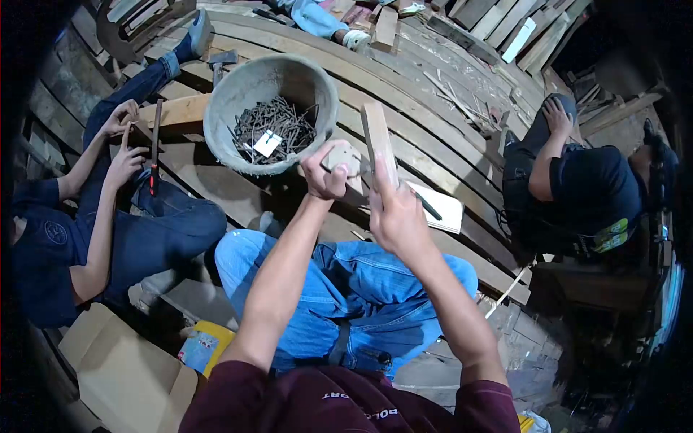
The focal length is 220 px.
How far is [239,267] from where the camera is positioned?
0.348 metres

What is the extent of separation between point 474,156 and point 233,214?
82.2 centimetres

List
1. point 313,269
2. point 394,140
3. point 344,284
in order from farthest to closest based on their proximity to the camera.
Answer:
point 394,140, point 344,284, point 313,269

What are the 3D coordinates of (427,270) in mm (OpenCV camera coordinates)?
(104, 76, 285)

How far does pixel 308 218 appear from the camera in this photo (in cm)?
34.4

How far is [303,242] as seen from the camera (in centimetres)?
33.4

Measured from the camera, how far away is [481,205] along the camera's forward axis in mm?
701

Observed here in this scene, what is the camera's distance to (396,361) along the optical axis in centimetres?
44.9

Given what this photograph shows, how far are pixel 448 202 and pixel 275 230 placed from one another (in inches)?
19.83

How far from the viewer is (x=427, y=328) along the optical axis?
432mm

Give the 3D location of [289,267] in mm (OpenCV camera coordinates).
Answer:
(-92, 79, 317)

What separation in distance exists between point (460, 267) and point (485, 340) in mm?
197

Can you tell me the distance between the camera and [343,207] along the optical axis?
0.660m

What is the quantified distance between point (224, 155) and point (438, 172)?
60.4cm

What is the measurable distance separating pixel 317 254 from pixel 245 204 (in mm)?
254

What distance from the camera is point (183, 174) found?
535 mm

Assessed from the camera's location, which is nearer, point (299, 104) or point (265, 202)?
point (299, 104)

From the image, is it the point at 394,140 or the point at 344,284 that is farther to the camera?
the point at 394,140

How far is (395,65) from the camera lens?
2.640 ft

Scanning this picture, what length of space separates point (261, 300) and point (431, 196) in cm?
53.5

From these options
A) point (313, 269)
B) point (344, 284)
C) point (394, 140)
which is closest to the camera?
point (313, 269)

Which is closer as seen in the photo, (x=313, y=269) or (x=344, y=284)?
(x=313, y=269)

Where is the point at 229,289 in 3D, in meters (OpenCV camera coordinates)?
(-0.231, 0.141, 0.357)
